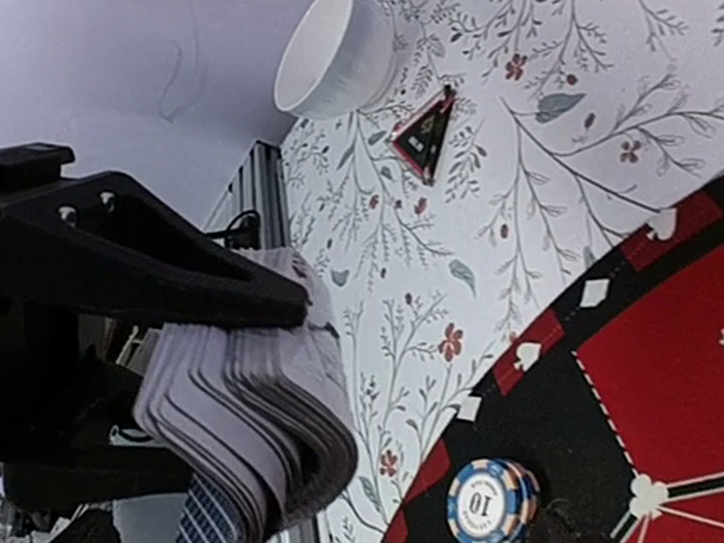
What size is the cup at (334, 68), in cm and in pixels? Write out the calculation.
True span ~ 10.4 cm
Endpoints: (306, 116), (377, 0)
Apparent span = sqrt((377 - 306)**2 + (116 - 0)**2) = 136 px
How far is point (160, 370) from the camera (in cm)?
11.6
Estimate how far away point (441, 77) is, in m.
0.382
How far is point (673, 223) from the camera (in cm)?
19.9
